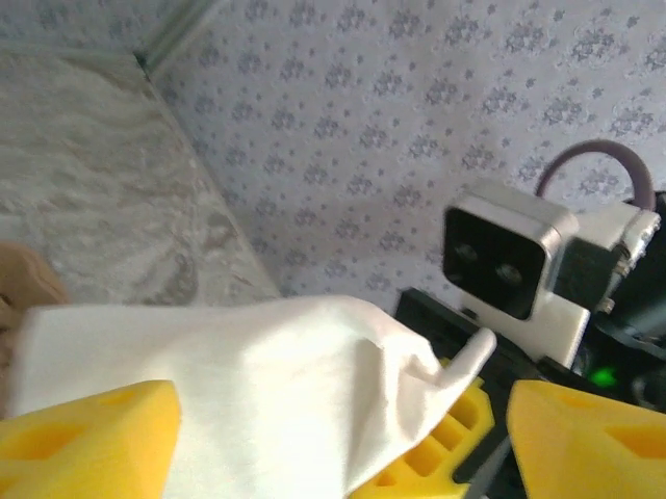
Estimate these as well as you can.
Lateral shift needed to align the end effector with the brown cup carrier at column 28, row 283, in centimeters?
Left: 30.9cm
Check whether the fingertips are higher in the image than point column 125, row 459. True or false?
True
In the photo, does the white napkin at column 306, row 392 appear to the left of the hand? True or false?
True
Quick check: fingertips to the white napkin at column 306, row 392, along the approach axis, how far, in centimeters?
2.1cm
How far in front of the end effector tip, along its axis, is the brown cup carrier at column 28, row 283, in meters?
0.272m
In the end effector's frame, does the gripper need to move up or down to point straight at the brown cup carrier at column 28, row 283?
Down
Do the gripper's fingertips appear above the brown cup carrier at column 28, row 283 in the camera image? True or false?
False
